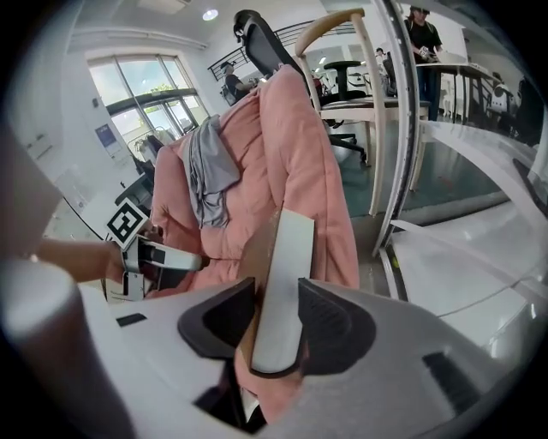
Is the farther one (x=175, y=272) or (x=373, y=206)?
(x=373, y=206)

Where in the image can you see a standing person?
(424, 35)

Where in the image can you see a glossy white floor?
[479, 248]

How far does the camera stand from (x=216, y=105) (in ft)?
12.27

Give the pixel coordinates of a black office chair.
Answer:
(261, 42)

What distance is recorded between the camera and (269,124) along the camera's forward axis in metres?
0.25

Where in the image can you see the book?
(282, 284)

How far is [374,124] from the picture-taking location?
26.8 centimetres

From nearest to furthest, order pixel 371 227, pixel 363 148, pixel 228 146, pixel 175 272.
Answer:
1. pixel 175 272
2. pixel 228 146
3. pixel 371 227
4. pixel 363 148

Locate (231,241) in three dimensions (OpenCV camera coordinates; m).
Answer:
(-0.147, 0.092, 0.429)

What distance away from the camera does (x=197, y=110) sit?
132.07 inches

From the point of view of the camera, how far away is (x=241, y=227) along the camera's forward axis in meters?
0.42

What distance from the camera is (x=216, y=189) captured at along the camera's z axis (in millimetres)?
393

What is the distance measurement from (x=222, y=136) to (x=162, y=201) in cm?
33.9

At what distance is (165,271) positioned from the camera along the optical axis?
0.16m

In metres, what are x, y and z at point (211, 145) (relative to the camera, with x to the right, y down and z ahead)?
(-0.180, -0.200, 0.322)

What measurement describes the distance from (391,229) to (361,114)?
1.469ft

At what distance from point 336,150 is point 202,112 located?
512.4cm

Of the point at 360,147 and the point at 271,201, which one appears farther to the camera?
the point at 360,147

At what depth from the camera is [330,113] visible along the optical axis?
0.42 metres

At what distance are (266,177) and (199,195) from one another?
24.5cm
